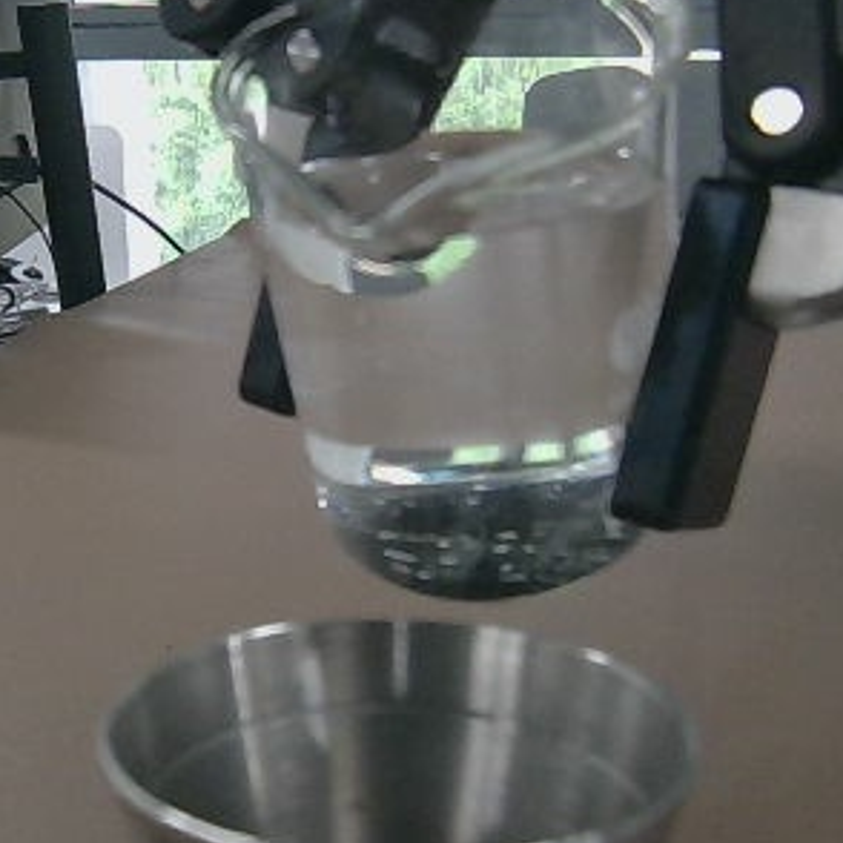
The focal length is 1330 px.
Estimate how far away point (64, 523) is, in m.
0.694
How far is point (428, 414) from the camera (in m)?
0.157
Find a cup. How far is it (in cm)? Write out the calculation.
Position in the image: (451, 121)
Endpoints: (266, 265), (664, 283)
Size in pixels = √((664 − 266)² + (283 − 265)²) = 398 px
Physical size ≈ 4.7 cm
Distance = focal length × physical size ÷ size in pixels = 1330 × 4.7 ÷ 398 = 15.7 cm
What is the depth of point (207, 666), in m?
0.261
